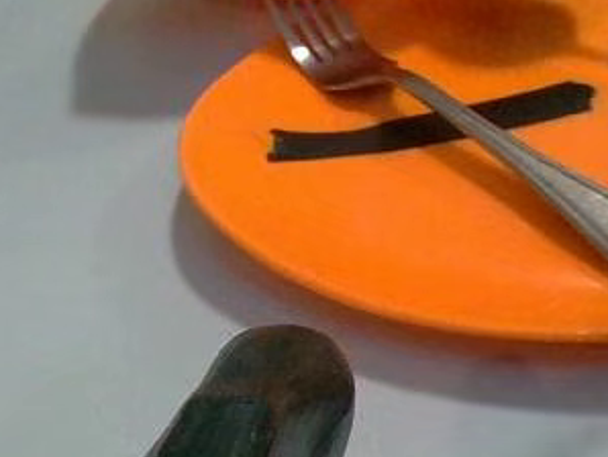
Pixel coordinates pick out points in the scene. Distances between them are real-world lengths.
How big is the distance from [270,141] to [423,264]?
0.072 metres

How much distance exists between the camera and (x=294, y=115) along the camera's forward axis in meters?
0.251

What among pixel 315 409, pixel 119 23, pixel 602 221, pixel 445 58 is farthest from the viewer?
pixel 119 23

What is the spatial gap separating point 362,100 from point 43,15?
0.674 ft

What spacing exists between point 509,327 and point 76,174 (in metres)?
0.162

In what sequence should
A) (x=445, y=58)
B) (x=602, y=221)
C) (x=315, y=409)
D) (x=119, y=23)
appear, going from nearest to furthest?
(x=315, y=409) < (x=602, y=221) < (x=445, y=58) < (x=119, y=23)

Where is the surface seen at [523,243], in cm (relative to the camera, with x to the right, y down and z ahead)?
(5.0, 0.3, 18.6)

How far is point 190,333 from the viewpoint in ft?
0.645

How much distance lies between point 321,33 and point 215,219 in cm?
9.1

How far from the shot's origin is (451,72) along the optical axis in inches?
10.01

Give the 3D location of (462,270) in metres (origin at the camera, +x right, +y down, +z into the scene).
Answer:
(0.035, 0.009, 0.182)

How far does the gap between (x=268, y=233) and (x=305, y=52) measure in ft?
0.278

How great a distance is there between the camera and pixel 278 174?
22.8cm

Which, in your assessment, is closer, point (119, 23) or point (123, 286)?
point (123, 286)

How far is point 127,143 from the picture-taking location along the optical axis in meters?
0.279

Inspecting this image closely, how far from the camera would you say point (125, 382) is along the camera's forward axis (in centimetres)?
19.2

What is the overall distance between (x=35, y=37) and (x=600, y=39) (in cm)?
24.5

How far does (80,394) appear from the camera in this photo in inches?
7.66

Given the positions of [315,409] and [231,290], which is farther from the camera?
[231,290]

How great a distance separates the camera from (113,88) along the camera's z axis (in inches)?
12.44

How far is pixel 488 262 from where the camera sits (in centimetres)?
18.3

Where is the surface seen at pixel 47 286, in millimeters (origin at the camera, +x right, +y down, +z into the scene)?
(-67, 16, 231)

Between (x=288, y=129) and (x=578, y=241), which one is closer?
(x=578, y=241)
